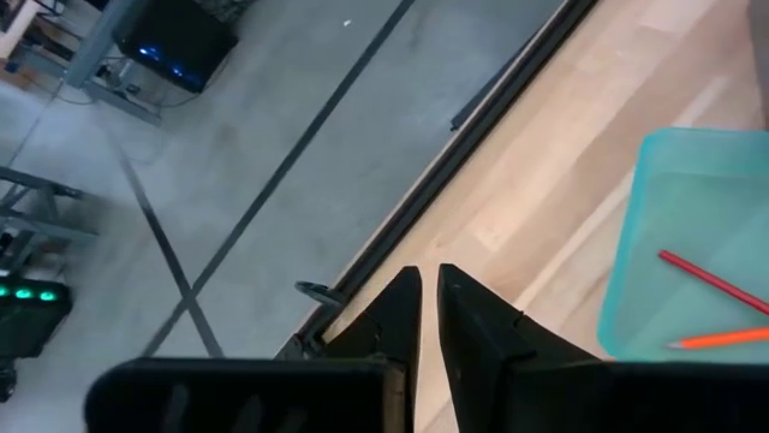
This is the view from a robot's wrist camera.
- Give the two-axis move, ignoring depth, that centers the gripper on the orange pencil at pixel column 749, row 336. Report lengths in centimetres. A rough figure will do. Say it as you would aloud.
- Twenty-seven centimetres right / thirteen centimetres down.
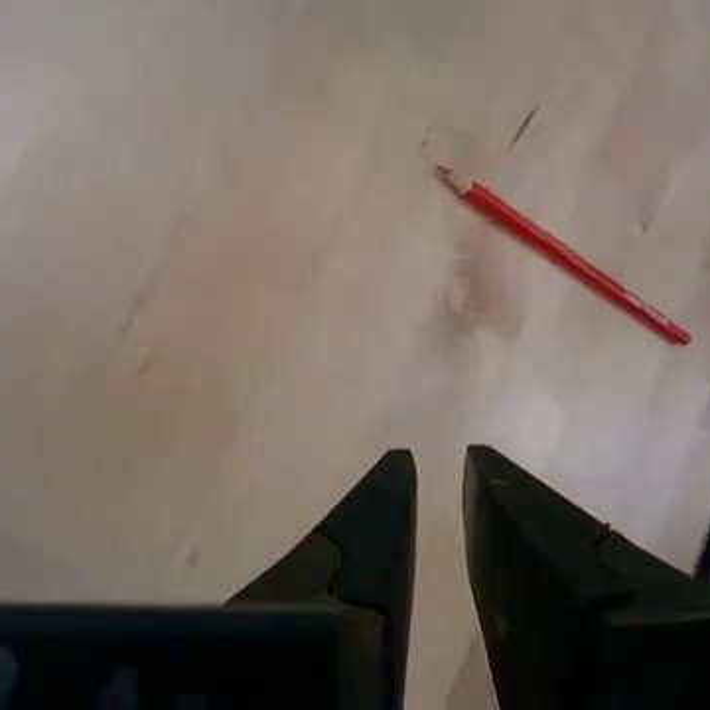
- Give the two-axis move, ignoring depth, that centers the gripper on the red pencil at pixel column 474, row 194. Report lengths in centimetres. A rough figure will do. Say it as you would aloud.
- Three centimetres right / three centimetres up.
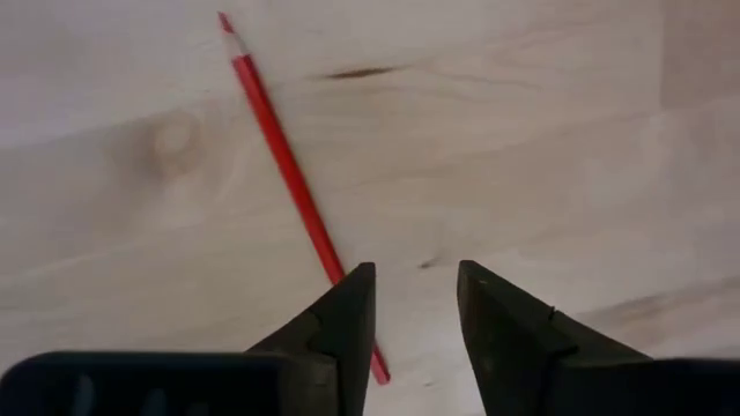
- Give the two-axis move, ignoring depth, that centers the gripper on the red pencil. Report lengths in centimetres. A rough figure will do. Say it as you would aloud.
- Six centimetres left / six centimetres up.
